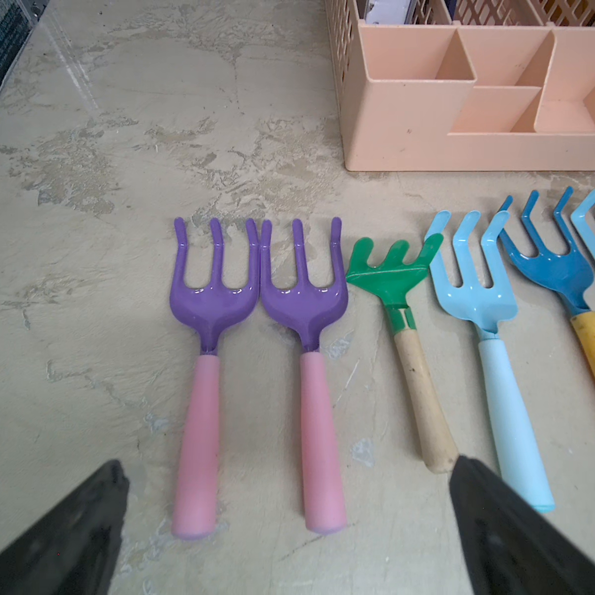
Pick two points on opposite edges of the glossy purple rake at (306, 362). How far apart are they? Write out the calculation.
Actual size ≈ 21.6 cm
Opposite edges: (301, 223), (314, 531)
Size in the image = √((314 − 301)² + (531 − 223)²) = 308 px
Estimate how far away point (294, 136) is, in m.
0.352
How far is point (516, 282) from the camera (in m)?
0.288
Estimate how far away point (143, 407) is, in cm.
23.9
